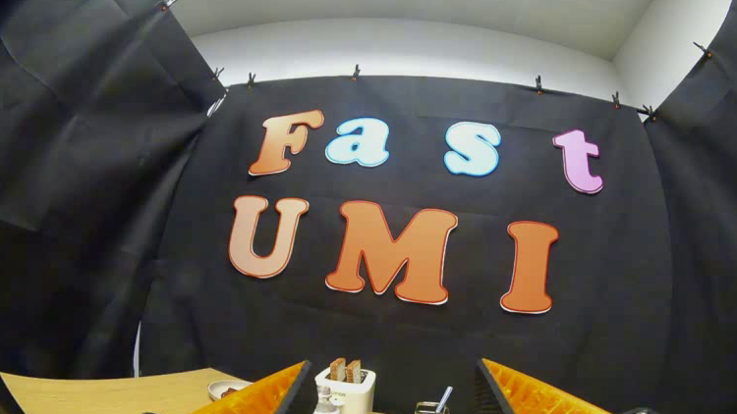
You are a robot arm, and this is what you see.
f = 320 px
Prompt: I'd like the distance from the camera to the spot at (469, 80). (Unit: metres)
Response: Roughly 1.274 metres.

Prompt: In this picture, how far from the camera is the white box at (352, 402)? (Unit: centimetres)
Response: 52.6 centimetres.

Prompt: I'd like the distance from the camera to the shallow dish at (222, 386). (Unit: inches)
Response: About 27.8 inches from the camera.

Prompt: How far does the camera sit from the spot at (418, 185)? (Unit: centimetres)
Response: Close to 101.8 centimetres.

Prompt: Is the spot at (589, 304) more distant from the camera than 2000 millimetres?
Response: No.

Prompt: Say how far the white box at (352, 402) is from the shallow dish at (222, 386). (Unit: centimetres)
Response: Somewhere around 44.3 centimetres.

